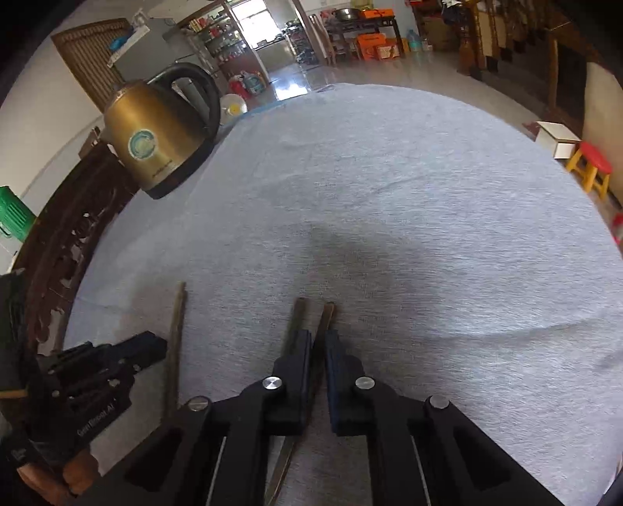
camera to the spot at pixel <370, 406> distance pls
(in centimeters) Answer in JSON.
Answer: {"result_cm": 7.2}
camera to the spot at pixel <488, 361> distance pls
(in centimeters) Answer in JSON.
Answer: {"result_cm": 9.5}
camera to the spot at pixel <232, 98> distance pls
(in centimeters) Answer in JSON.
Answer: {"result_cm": 172.8}
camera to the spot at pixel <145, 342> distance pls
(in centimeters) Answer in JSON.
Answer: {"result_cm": 15.2}
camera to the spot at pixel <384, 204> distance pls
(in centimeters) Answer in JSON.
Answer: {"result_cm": 16.7}
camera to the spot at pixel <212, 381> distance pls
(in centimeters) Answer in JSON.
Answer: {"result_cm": 14.2}
